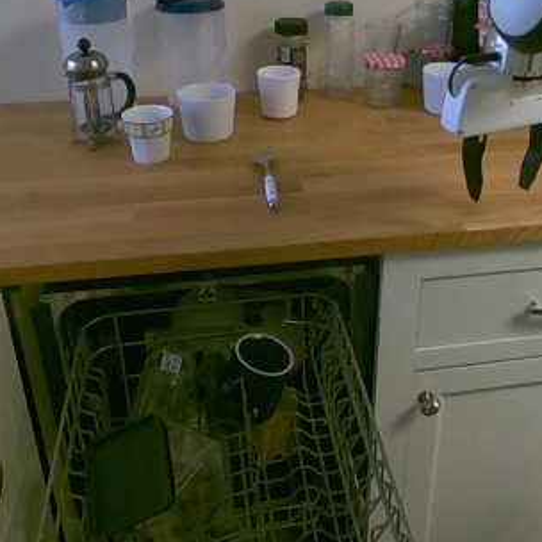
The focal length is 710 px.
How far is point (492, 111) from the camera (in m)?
0.853
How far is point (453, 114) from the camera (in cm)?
83.9
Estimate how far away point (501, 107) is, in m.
0.857
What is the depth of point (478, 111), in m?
0.844
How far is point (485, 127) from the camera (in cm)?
85.8
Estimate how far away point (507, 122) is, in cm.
87.0
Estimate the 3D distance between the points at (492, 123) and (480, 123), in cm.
1.9
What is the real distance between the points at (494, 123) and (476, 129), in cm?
2.6
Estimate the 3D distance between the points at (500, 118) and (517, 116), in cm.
2.8
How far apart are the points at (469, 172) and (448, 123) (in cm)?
8.7
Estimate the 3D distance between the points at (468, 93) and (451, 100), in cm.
2.2
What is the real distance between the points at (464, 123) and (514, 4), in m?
0.185
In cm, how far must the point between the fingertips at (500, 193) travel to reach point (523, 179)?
4.2
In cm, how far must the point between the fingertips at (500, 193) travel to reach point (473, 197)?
4.8
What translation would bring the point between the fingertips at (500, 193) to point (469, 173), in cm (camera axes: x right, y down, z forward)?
-4.8, -2.6, -3.5
